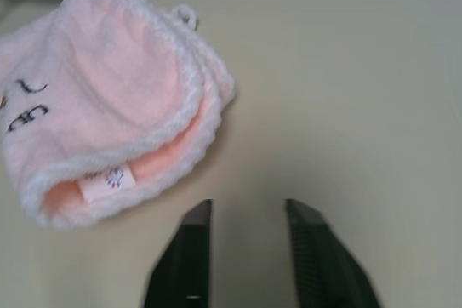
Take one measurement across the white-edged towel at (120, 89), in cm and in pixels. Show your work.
True size ≈ 12.7 cm
Opposite edges: (4, 156), (204, 41)
Size in the image = √((204 − 4)² + (156 − 41)²) = 231 px
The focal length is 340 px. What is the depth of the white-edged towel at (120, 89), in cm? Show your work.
Depth = focal length × true size / size in the image = 340 × 12.7 / 231 = 18.7 cm
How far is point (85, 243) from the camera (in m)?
0.183
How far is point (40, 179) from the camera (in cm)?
14.0
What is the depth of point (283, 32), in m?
0.229
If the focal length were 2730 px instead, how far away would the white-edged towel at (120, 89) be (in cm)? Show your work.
Depth = focal length × true size / size in the image = 2730 × 12.7 / 231 = 150.1 cm
